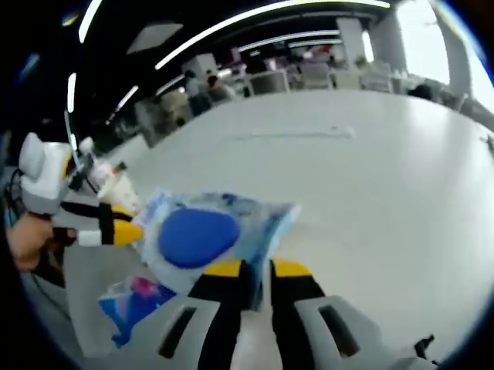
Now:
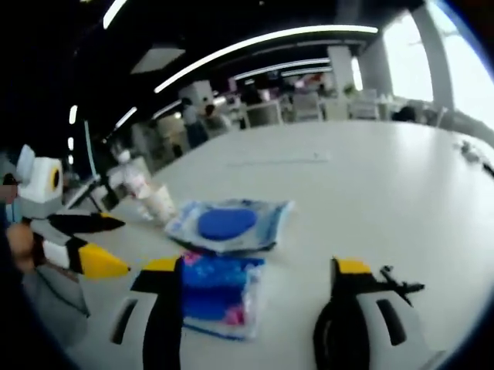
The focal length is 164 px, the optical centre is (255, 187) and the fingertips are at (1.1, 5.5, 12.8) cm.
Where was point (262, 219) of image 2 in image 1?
[246, 236]
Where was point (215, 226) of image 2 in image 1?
[181, 242]
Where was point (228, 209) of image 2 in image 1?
[202, 210]
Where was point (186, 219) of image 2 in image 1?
[150, 221]
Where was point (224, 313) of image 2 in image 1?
out of view
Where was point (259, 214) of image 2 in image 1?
[244, 226]
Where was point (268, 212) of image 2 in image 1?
[259, 223]
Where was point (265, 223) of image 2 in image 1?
[251, 245]
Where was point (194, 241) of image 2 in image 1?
[151, 264]
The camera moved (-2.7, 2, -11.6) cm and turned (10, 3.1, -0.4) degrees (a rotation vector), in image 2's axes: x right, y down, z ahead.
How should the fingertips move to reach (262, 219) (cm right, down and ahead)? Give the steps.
Match in image 1: (246, 236)
Lens distortion: small
With the camera's turn undone = (246, 236) rotated by (-10, -3.1, 0.4) degrees = (236, 269)
Parallax in y = 269 - 219 = 50 px
Pixels from centre = 269 - 187 = 82 px
Depth = (focal length * move down - pixels from centre * move ahead) / parallax = (164 * 2 - 82 * (-11.6)) / 50 = (328 - (-951.2)) / 50 = 1279.2 / 50 = 25.6 cm
Right of the camera = (x - centre x) * depth / focal length = (262 - 255) * 25.6 / 164 = 1.1 cm
Down from the camera = (y - centre y) * depth / focal length = (219 - 187) * 25.6 / 164 = 5.0 cm
Offset = (right, down, depth) - fingertips = (1.1, 5.0, 25.6) - (1.1, 5.5, 12.8) = (0.0, -0.5, 12.8) cm
Between the fingers? no
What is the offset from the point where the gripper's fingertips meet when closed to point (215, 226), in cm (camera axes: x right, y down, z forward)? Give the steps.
Match in image 1: (181, 242)
Lens distortion: too large to triangulate
Depth by eye: about 25.5 cm
Right of the camera: about -6.3 cm
Down from the camera: about 6.2 cm
Offset = (right, down, depth) - fingertips = (-6.3, 6.2, 25.5) - (1.1, 5.5, 12.8) = (-7.4, 0.7, 12.7) cm
Between the fingers? no
